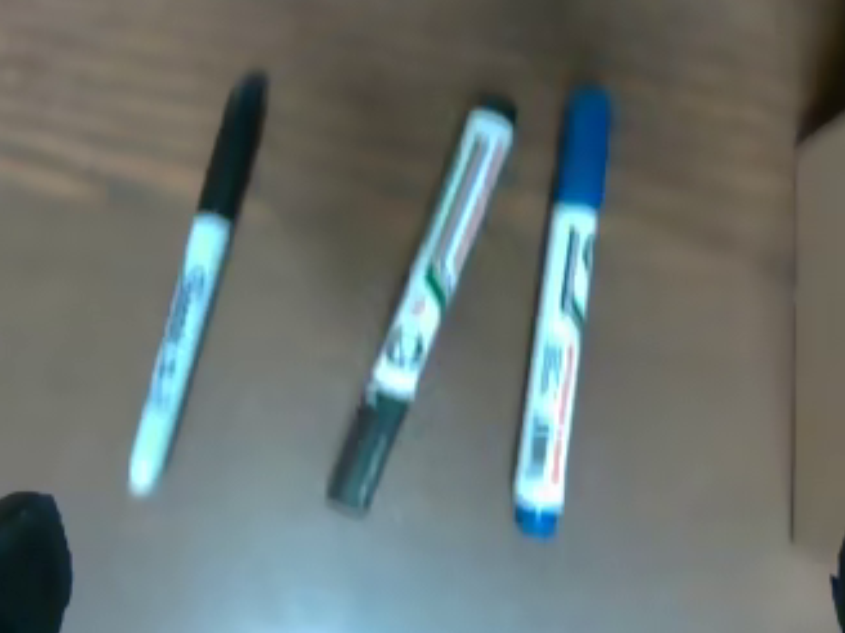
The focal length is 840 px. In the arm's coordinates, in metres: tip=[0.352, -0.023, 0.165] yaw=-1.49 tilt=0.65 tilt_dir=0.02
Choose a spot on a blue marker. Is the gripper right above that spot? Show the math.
Blue marker: at (580, 176)
Spot straight below the gripper: (414, 454)
Error right in the image ≈ 0.051 m
Error up in the image ≈ 0.089 m
Image right, in the arm's axes = (cos(yaw), sin(yaw)) = (cos(-1.49), sin(-1.49)) = (0.081, -0.997)
Image up, in the arm's axes = (-sin(yaw), cos(yaw)) = (0.997, 0.081)
Move = error right * image right + error up * image up = 0.051 * (0.081, -0.997) + 0.089 * (0.997, 0.081) = (0.093, -0.044) m
Target = tip + move = (0.352, -0.023) + (0.093, -0.044) = (0.445, -0.067) m
Distance to move = sqrt(0.093^2 + (-0.044)^2) = 0.103 m
Lined up (within 0.02 m)? 0.103 >= 0.02, so no
